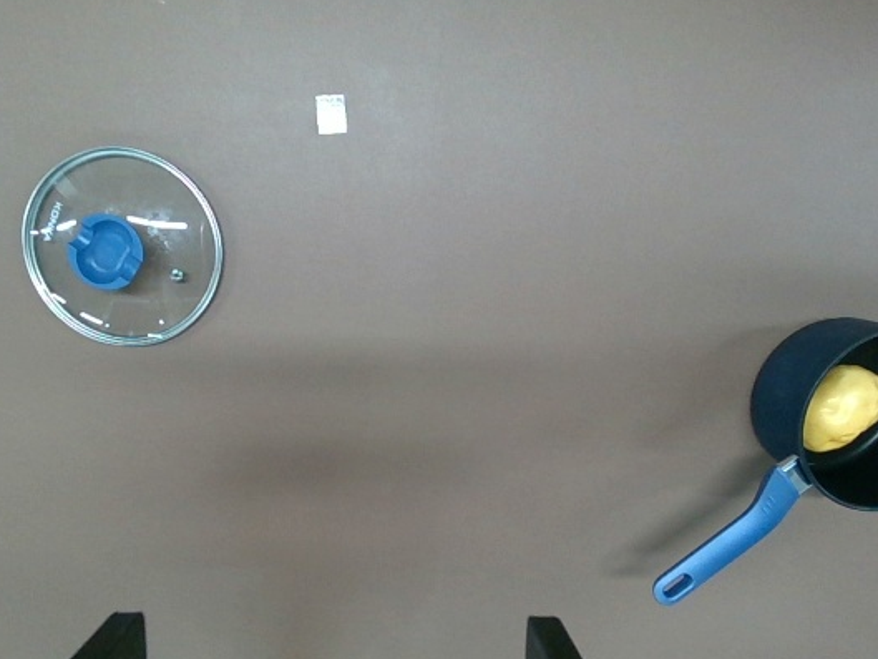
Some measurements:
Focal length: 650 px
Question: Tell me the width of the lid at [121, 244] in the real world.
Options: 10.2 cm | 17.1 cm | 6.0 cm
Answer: 17.1 cm

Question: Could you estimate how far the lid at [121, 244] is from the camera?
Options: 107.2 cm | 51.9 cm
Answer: 51.9 cm

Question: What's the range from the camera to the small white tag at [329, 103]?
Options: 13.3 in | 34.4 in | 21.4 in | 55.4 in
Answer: 21.4 in

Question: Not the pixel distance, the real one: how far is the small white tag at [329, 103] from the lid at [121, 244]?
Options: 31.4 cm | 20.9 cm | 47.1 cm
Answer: 20.9 cm

